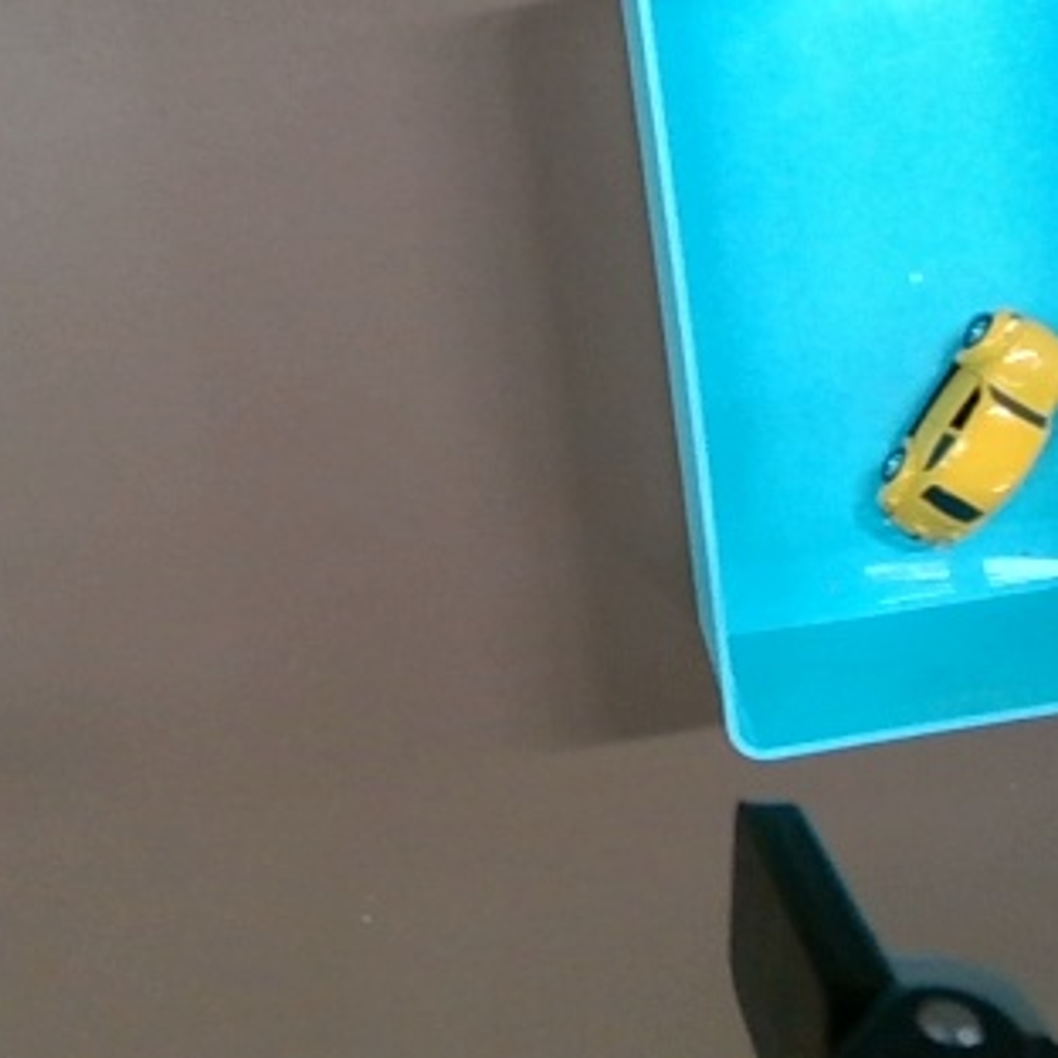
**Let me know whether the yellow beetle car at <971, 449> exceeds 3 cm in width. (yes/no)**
Yes.

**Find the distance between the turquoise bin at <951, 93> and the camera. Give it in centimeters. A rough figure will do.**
57 cm from the camera.

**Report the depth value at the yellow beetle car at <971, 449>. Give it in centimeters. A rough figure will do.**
56 cm.

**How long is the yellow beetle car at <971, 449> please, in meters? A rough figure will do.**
About 0.11 m.

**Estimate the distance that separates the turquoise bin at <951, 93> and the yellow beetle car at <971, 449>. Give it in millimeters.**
It's about 155 mm.

